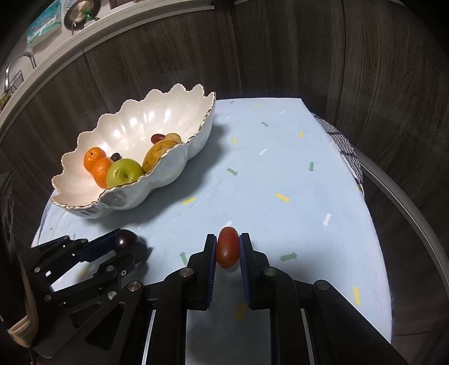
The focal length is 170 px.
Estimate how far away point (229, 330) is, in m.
0.099
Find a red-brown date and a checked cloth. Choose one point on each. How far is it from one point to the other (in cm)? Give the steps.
Red-brown date: at (228, 250), depth ≈ 10.6 cm
Checked cloth: at (345, 149), depth ≈ 19.7 cm
Gap in the image plane ≈ 19.3 cm
Depth gap = 19.7 - 10.6 = 9.1 cm
Distance = √(gap in the image plane² + depth gap²) = √(19.3² + 9.1²) = 21.3 cm
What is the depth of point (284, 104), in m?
0.279
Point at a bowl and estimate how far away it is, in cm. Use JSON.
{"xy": [126, 199], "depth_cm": 13.8}
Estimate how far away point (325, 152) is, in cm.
18.6
